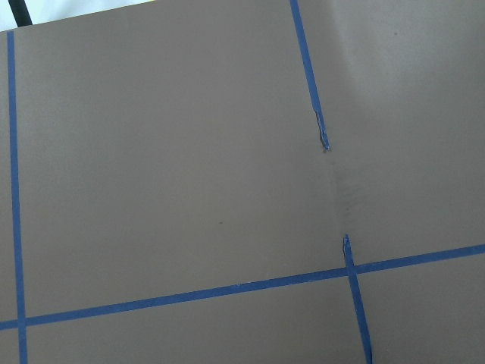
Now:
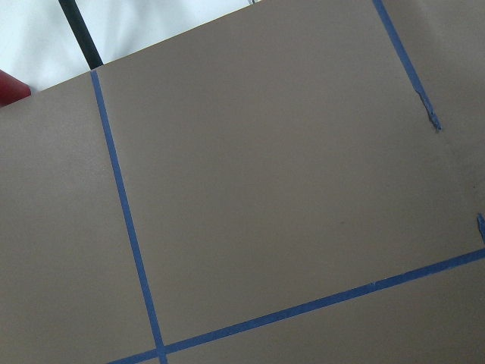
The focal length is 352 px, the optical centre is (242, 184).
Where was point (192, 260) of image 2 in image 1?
[70, 237]
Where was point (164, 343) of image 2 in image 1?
[27, 315]
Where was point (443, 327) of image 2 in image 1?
[292, 336]
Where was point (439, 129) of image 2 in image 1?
[326, 149]
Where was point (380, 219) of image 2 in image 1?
[256, 225]
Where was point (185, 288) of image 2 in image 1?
[57, 264]
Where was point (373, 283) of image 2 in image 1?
[238, 285]
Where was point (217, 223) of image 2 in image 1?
[101, 204]
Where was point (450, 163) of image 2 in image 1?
[330, 183]
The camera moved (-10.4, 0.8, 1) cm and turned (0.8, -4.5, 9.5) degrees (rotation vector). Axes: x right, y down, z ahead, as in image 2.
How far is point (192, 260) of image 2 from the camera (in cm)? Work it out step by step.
In image 1: (70, 237)
Lens distortion: small
Corrected for the turn = (70, 237) rotated by (-0.8, 4.5, -9.5) degrees = (114, 265)
Disparity in x = 114 - 192 = -78 px
Pixels from centre = 114 - 242 = -128 px
Depth = (focal length * move right - pixels from centre * move ahead) / disparity = (352 * (-10.4) - (-128) * 1) / (-78) = (-3660.8 - (-128)) / (-78) = -3532.8 / (-78) = 45.3 cm
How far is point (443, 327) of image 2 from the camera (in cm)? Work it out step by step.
In image 1: (292, 336)
Lens distortion: small
Corrected for the turn = (292, 336) rotated by (-0.8, 4.5, -9.5) degrees = (346, 332)
Disparity in x = 346 - 443 = -97 px
Pixels from centre = 346 - 242 = 104 px
Depth = (focal length * move right - pixels from centre * move ahead) / disparity = (352 * (-10.4) - 104 * 1) / (-97) = (-3660.8 - 104) / (-97) = -3764.8 / (-97) = 38.8 cm
